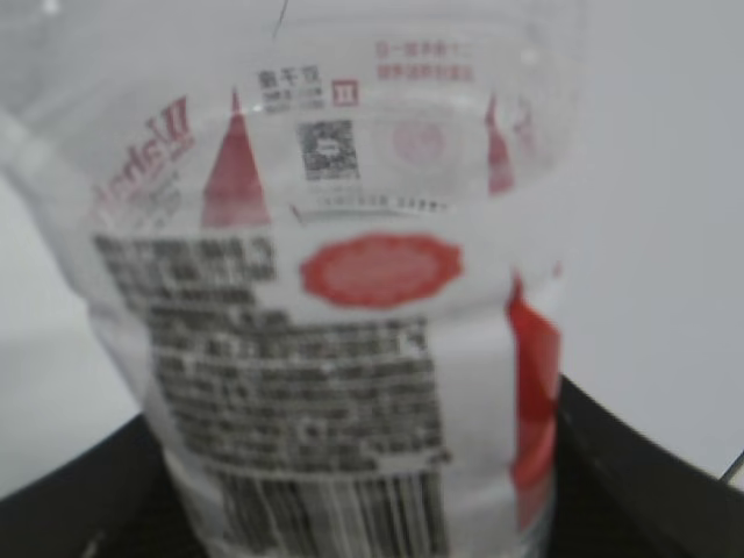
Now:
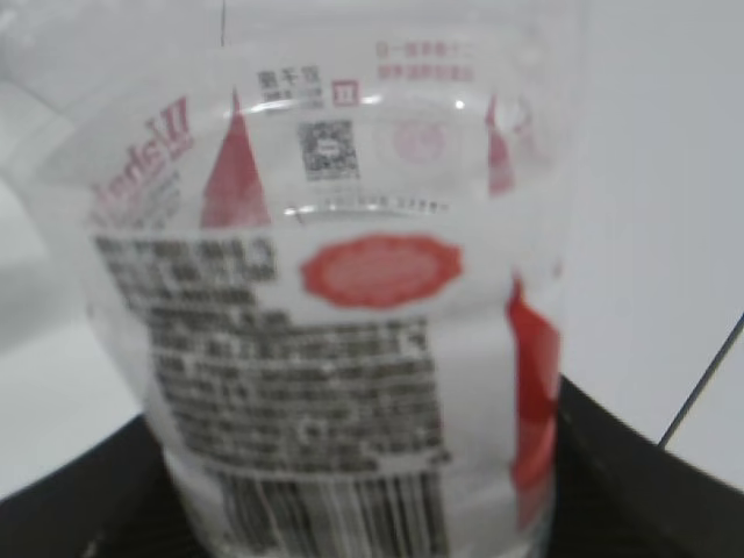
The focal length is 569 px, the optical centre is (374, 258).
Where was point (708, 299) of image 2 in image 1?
hidden
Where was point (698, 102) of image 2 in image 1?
[653, 312]
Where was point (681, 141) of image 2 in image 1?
[634, 342]
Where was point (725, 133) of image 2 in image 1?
[674, 346]
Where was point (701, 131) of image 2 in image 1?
[652, 339]
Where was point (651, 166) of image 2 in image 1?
[603, 358]
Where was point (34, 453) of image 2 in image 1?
out of view
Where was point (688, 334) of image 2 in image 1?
hidden
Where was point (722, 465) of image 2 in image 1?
out of view
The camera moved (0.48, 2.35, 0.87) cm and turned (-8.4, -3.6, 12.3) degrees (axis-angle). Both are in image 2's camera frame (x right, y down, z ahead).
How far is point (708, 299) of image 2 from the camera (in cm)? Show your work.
Match in image 1: hidden, so can't triangulate
Depth ≈ 26.6 cm
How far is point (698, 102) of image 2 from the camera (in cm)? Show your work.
Match in image 1: (653, 312)
Lens distortion: small
Corrected for the turn = (653, 312) rotated by (8.4, 3.6, -12.3) degrees = (696, 162)
Parallax in y = 162 − 102 = 60 px
Pixels from centre = 162 − 258 = -96 px
Depth = (focal length × move down − pixels from centre × move ahead) ÷ parallax = (569 × 2.35 − (-96) × 0.87) ÷ 60 = (1337.15 − (-83.52)) ÷ 60 = 1420.67 ÷ 60 = 23.7 cm
